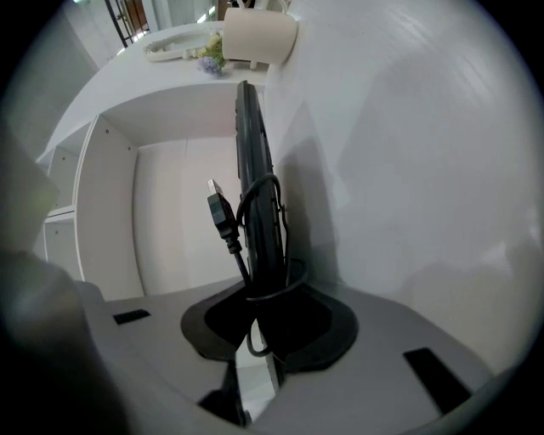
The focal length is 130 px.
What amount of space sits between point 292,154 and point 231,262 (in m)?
0.404

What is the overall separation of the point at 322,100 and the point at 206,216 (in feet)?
1.433

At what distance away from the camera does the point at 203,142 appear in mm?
413

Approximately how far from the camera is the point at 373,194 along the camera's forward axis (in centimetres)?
6.1

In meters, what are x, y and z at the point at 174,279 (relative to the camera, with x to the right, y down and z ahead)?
(-0.360, 0.236, 0.373)

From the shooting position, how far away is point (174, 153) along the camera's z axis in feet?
1.274

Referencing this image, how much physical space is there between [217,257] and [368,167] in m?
0.466

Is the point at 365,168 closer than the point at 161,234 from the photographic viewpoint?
Yes

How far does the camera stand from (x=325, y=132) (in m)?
0.092

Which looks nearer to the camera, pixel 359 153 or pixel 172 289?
pixel 359 153

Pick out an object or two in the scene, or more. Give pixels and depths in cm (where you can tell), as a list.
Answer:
- USB plug [218,208]: 8.9 cm
- keyboard [254,170]

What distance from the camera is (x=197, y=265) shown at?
39.7 cm

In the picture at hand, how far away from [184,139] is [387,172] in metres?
0.586

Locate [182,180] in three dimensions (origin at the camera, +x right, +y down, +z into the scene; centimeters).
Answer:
(-32.4, -12.0, 39.6)

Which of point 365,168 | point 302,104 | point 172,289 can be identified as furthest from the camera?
point 172,289

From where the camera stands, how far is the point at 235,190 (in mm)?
432

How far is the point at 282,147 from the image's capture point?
6.89 inches

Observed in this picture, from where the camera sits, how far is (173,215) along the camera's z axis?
386 millimetres
